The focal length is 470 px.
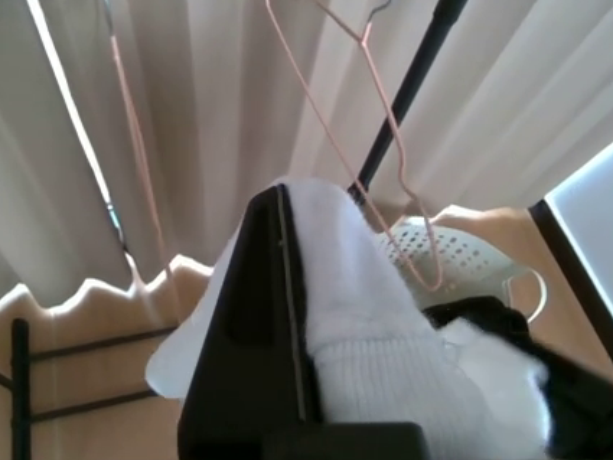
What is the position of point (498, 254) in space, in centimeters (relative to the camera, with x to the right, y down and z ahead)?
(49.6, 6.3, 129.5)

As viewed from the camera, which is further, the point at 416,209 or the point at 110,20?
the point at 416,209

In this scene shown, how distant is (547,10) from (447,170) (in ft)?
1.735

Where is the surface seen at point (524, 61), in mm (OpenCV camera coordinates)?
(436, -342, 995)

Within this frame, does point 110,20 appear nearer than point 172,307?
Yes

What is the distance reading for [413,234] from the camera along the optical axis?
134.5 cm

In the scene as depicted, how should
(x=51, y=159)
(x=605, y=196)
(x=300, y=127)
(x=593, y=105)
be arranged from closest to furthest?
(x=51, y=159), (x=300, y=127), (x=593, y=105), (x=605, y=196)

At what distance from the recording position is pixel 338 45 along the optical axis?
0.795 m

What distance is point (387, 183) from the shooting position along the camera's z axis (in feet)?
4.395

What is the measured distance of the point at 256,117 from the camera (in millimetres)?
942

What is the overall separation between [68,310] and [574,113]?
1.475 meters

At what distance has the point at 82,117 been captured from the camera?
2.491 ft

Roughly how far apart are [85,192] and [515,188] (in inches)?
52.47

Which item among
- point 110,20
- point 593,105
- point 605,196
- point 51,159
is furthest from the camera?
point 605,196

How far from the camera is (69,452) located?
1.169m

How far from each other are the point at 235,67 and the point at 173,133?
0.618 feet

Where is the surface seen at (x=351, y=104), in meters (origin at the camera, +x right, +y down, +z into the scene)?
(0.089, -0.259, 0.984)

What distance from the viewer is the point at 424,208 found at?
1.558 metres

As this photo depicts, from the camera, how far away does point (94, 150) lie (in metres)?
0.837

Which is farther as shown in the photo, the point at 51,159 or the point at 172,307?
the point at 172,307

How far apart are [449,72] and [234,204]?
584 mm

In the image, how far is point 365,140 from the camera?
110.4 cm

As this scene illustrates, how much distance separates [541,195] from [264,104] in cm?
121.5
